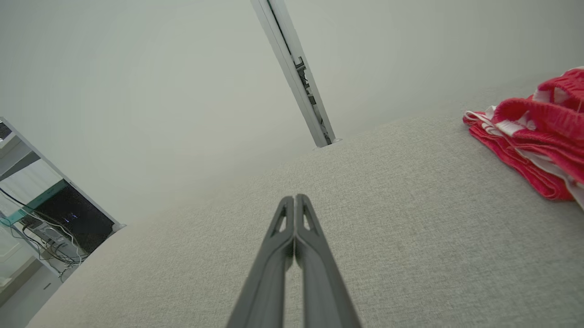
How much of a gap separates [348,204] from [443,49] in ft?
1.884

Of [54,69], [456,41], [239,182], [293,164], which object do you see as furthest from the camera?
[54,69]

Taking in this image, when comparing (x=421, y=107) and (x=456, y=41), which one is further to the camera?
(x=421, y=107)

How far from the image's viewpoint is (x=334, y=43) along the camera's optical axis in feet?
1.902

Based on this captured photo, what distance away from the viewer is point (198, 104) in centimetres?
68.9

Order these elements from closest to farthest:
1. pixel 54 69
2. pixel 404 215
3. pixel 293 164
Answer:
pixel 404 215, pixel 293 164, pixel 54 69

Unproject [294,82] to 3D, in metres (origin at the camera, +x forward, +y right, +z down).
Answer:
(0.641, 0.007, -0.286)

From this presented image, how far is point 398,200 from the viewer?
0.757ft

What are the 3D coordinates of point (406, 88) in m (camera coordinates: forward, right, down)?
(0.623, 0.319, -0.264)

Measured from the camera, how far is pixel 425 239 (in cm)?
18.7

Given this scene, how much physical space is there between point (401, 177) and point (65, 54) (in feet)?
3.108

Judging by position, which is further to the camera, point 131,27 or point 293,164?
point 131,27

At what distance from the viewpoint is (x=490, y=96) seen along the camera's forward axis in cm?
33.0

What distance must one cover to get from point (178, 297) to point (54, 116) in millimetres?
912

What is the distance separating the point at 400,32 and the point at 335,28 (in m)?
0.163

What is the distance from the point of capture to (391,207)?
8.95 inches

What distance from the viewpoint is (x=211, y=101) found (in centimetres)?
68.1

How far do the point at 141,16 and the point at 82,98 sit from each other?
0.351 metres

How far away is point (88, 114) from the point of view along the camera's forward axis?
0.726 metres

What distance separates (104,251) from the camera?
0.508 meters

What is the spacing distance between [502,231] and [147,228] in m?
0.575

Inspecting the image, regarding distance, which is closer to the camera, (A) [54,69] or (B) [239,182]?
(B) [239,182]

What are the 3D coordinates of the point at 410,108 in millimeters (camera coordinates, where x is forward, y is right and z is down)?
(653, 347, -216)
